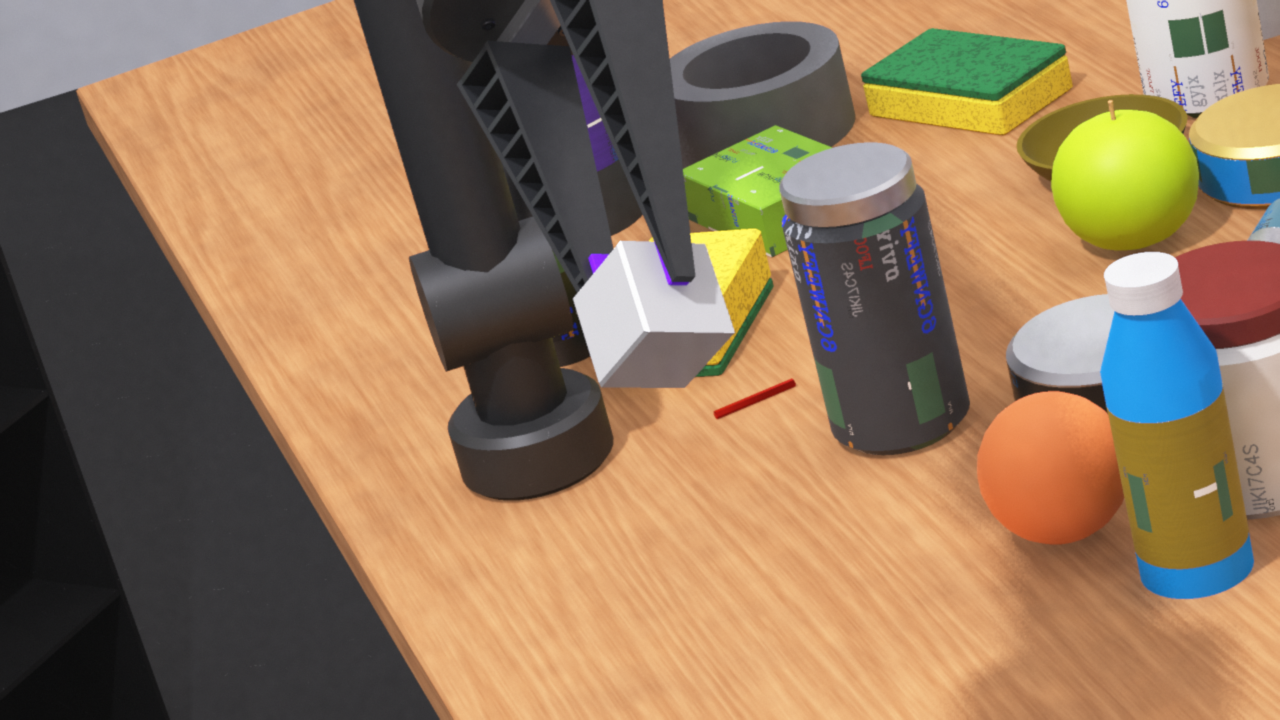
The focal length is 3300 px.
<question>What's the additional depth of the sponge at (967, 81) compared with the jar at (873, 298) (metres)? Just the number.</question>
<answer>0.35</answer>
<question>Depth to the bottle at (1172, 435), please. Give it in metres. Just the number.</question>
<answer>1.35</answer>
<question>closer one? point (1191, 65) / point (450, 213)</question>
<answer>point (450, 213)</answer>
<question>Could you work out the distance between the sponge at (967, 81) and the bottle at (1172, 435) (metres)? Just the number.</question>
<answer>0.54</answer>
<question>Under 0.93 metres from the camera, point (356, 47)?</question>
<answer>no</answer>
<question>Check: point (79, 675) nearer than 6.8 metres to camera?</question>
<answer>yes</answer>
